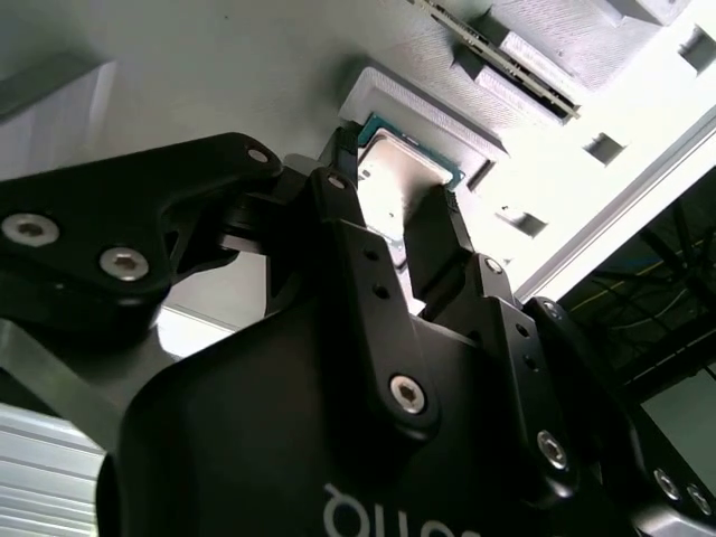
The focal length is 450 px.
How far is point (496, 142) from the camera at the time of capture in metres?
0.152

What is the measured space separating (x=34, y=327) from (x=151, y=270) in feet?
0.060

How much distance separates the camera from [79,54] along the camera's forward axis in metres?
0.136

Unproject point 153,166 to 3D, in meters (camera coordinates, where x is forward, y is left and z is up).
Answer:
(0.090, 0.041, 0.021)

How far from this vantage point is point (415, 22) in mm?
134

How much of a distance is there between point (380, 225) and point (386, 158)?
0.030 meters

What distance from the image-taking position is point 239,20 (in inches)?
5.20

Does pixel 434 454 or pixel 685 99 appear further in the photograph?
pixel 685 99

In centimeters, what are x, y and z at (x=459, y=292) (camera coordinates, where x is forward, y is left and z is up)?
(12.4, -2.9, -0.7)

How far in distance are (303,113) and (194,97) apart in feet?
0.119

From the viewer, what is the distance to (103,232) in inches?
2.78

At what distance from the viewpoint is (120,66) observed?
5.48 inches

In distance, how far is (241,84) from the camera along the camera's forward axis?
0.144m

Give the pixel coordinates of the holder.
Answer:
(431, 111)

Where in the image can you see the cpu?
[392, 178]

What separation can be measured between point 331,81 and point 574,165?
0.099m

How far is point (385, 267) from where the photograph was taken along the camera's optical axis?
3.67 inches

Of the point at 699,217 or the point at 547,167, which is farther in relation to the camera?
the point at 699,217

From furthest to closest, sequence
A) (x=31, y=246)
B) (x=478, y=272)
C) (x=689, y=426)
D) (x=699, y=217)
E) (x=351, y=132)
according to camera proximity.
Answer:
1. (x=699, y=217)
2. (x=689, y=426)
3. (x=351, y=132)
4. (x=478, y=272)
5. (x=31, y=246)
